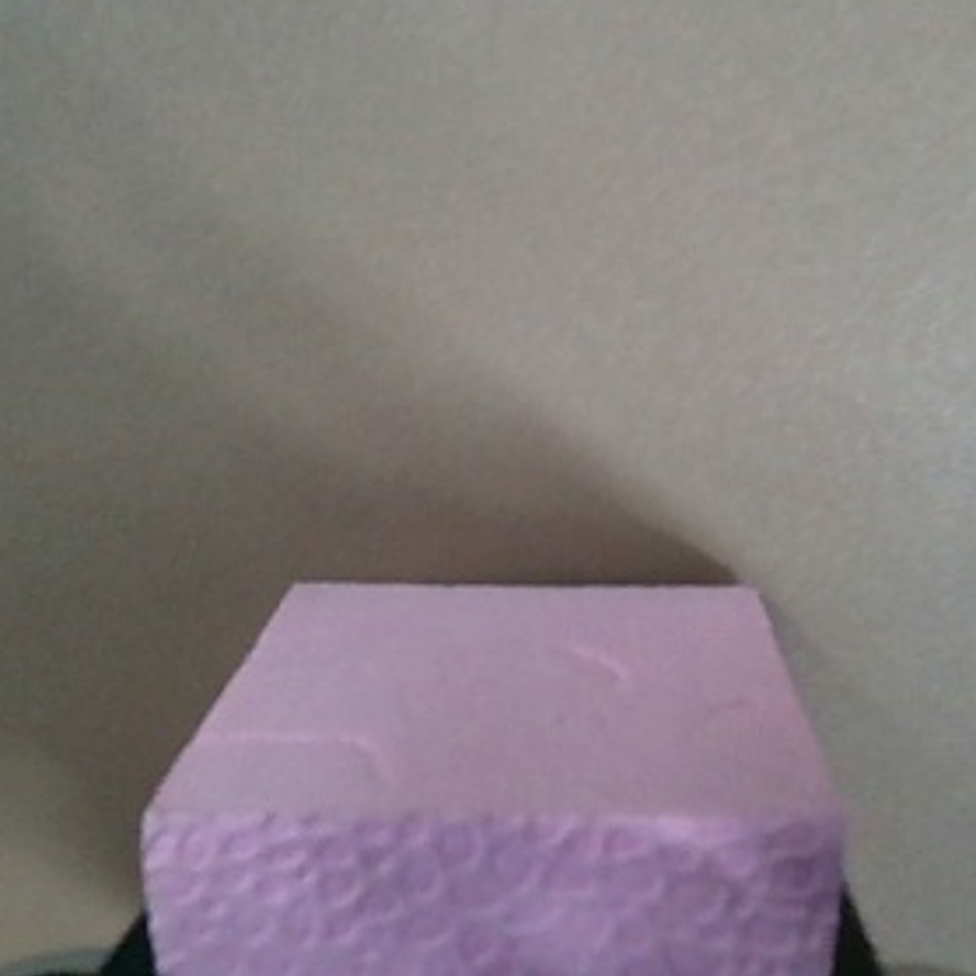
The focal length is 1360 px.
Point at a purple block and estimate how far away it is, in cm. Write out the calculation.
Position in the image: (494, 848)
Endpoints: (152, 913), (834, 913)
Apparent size = 834 − 152 = 682 px
True size ≈ 6.0 cm
Distance = focal length × true size ÷ apparent size = 1360 × 6.0 ÷ 682 = 12.0 cm
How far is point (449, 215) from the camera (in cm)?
16.6
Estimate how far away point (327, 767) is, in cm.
12.4
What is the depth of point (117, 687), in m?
0.177
